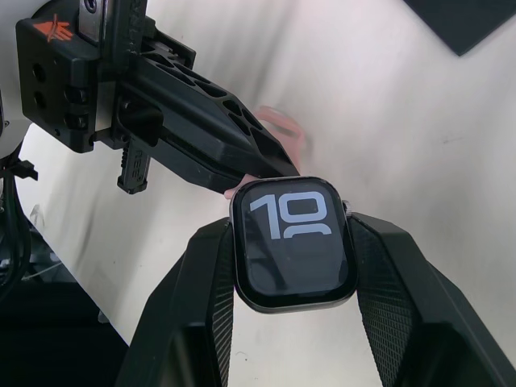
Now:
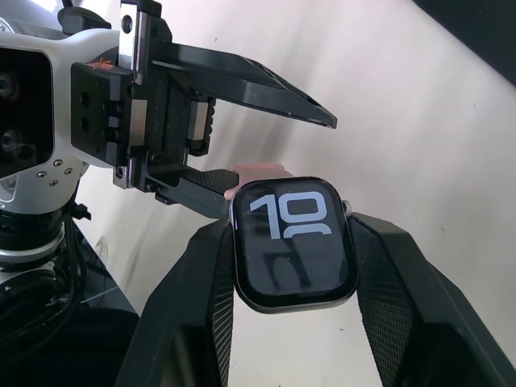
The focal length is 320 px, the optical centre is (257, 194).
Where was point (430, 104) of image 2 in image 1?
[374, 53]
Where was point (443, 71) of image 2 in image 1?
[387, 17]
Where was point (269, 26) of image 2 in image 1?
out of view
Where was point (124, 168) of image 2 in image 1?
moved
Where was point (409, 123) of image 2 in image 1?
[352, 74]
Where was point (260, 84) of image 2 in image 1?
moved
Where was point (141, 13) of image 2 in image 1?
out of view
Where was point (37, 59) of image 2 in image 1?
out of view
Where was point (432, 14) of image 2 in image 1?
out of view
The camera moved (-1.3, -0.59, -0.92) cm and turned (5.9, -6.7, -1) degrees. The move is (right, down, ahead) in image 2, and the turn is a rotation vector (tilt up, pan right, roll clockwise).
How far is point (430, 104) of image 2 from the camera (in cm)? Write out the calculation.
Match in image 1: (374, 53)
Lens distortion: small
Without the rotation = (374, 53) rotated by (-5.9, 6.7, 1) degrees = (415, 87)
Parallax in y = 87 - 104 = -17 px
Pixels from centre = 87 - 194 = -107 px
Depth = (focal length * move down - pixels from centre * move ahead) / parallax = (320 * (-0.59) - (-107) * (-0.92)) / (-17) = (-188.8 - 98.44) / (-17) = -287.24 / (-17) = 16.9 cm
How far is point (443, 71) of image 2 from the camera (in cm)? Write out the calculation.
Match in image 1: (387, 17)
Lens distortion: small
Without the rotation = (387, 17) rotated by (-5.9, 6.7, 1) degrees = (428, 52)
Parallax in y = 52 - 71 = -19 px
Pixels from centre = 52 - 194 = -142 px
Depth = (focal length * move down - pixels from centre * move ahead) / parallax = (320 * (-0.59) - (-142) * (-0.92)) / (-19) = (-188.8 - 130.64) / (-19) = -319.44 / (-19) = 16.8 cm
